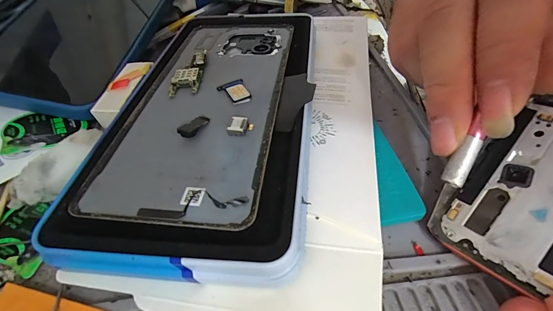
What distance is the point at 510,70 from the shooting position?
9.9 cm

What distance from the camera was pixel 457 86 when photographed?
111 millimetres

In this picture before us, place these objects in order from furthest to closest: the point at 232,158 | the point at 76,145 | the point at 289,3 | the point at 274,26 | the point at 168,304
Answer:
1. the point at 289,3
2. the point at 274,26
3. the point at 76,145
4. the point at 232,158
5. the point at 168,304

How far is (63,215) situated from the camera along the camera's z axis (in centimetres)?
11.0

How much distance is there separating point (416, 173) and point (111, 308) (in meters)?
0.140

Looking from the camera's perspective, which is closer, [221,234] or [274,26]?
[221,234]

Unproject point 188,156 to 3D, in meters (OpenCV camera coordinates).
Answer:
(-0.039, 0.000, 0.126)

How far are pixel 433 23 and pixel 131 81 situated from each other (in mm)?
157

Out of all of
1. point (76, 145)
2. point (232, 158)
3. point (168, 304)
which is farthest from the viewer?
point (76, 145)

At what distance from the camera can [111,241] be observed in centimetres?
9.9

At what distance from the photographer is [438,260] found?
111mm

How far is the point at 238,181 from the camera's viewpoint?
116 mm

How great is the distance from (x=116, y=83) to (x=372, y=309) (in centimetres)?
17.2

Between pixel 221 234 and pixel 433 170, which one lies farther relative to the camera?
pixel 433 170

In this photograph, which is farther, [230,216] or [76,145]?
[76,145]

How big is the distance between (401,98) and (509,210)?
90 mm

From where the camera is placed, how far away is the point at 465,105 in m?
0.111

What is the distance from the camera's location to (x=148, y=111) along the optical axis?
0.149 m

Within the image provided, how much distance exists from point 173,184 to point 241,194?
29 mm

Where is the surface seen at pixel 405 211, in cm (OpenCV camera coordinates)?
(5.3, 2.3, 11.9)

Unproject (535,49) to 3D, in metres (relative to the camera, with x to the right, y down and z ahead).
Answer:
(0.087, -0.036, 0.097)

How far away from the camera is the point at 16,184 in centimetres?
12.4

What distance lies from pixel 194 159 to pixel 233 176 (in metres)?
0.020
